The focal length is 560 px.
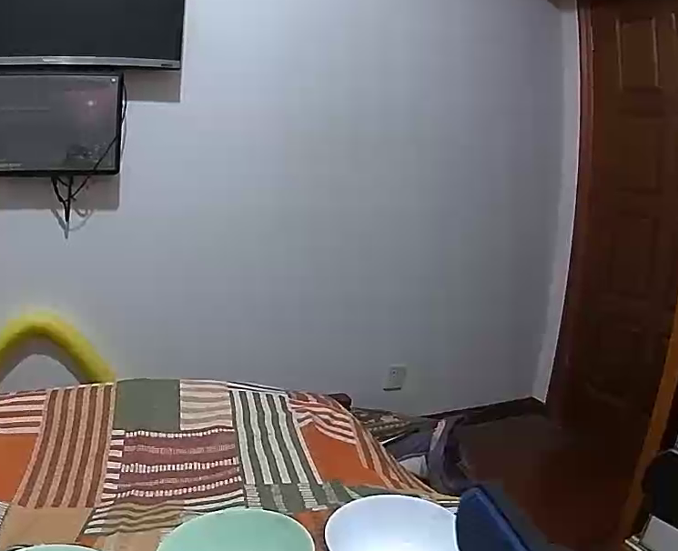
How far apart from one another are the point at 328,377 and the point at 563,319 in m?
1.15

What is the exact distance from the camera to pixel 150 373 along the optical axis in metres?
1.66

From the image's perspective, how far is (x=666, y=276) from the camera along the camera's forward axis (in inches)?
74.35

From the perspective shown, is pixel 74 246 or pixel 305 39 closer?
pixel 74 246

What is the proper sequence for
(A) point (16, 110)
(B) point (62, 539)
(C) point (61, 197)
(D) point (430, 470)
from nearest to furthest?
(B) point (62, 539)
(A) point (16, 110)
(C) point (61, 197)
(D) point (430, 470)

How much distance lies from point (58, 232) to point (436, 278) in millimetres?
1354

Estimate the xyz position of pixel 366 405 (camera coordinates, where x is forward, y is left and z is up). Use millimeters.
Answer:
(2072, -110, -486)

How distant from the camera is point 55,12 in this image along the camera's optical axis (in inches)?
50.33

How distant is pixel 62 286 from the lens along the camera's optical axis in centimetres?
148.3

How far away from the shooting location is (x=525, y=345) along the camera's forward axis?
245.3 centimetres

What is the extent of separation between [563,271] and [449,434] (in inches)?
42.24

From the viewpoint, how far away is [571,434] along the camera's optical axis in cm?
226.7

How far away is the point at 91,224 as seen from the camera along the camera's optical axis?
59.01 inches

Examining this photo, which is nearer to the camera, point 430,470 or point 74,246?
point 74,246

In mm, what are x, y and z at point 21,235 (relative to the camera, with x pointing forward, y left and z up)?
(1402, 890, 131)

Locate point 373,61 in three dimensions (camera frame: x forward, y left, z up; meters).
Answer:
(1.850, -0.142, 0.741)

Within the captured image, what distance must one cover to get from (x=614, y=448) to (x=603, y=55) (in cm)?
163.4

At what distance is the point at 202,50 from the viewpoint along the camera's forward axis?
1.57 m

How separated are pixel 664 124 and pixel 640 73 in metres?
0.25

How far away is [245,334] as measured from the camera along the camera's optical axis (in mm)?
1787

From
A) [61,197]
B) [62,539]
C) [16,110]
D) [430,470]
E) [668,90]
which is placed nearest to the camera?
[62,539]

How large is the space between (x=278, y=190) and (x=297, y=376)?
639 mm

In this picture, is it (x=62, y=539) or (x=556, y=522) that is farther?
(x=556, y=522)
